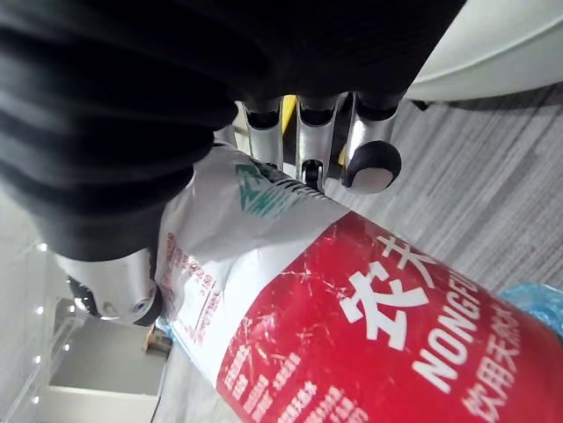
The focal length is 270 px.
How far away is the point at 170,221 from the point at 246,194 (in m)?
0.026

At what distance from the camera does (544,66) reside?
0.360 meters

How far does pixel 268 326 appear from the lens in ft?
0.218

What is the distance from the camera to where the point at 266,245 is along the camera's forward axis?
0.077 metres

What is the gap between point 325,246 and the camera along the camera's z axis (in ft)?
0.243

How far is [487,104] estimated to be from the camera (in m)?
0.681

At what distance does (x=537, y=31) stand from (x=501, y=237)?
406 mm

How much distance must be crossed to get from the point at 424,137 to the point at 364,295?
0.965m

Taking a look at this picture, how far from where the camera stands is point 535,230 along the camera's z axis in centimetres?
51.5

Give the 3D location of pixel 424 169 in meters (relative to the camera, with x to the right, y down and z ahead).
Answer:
(0.465, -0.165, 0.820)

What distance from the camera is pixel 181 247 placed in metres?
0.085

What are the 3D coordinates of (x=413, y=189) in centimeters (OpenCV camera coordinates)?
(44.1, -10.8, 84.1)

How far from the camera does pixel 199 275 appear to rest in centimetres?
8.1

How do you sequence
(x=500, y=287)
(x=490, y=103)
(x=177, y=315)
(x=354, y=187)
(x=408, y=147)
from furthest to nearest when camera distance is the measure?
1. (x=408, y=147)
2. (x=490, y=103)
3. (x=500, y=287)
4. (x=354, y=187)
5. (x=177, y=315)

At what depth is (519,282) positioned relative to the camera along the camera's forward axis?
0.516 metres

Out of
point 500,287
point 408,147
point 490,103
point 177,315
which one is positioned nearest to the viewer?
point 177,315

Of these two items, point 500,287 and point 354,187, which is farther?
point 500,287

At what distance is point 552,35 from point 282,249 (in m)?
0.480

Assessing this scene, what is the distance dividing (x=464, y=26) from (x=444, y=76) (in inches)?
3.47

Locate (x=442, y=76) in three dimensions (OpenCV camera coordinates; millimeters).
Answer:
(286, -248, 447)

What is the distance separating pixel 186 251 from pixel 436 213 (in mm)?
807

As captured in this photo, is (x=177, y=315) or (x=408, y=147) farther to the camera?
(x=408, y=147)
